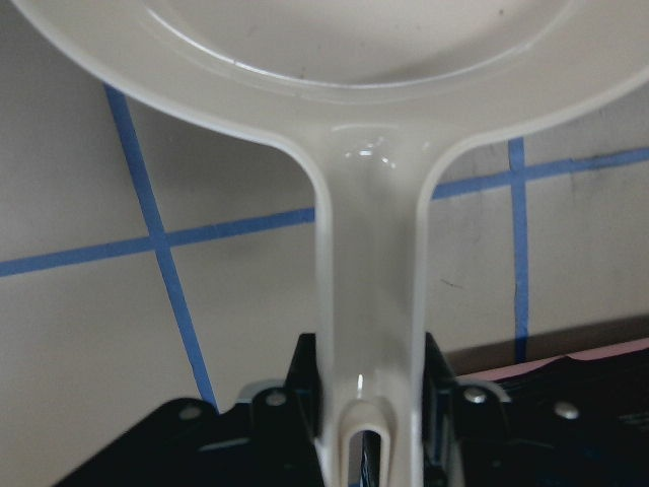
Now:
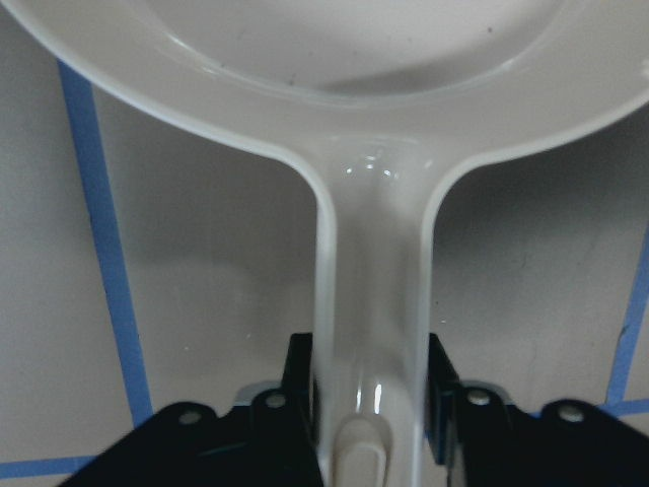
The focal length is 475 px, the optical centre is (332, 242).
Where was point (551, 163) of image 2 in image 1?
out of view
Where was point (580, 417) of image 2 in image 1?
on the gripper
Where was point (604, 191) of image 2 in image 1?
out of view
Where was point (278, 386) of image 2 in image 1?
on the gripper
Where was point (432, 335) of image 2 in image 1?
on the gripper
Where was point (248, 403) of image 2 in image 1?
on the gripper
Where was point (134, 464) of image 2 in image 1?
on the gripper
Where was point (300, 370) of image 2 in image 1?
on the gripper
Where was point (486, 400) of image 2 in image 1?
on the gripper
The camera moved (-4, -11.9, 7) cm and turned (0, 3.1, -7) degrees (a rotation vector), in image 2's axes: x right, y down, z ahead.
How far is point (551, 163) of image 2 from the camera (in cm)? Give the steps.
In image 1: out of view, so can't triangulate
Depth by eye: about 20.0 cm
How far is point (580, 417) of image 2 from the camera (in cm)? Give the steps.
In image 1: it moves with the camera, so can't triangulate
Depth by eye: about 10.0 cm
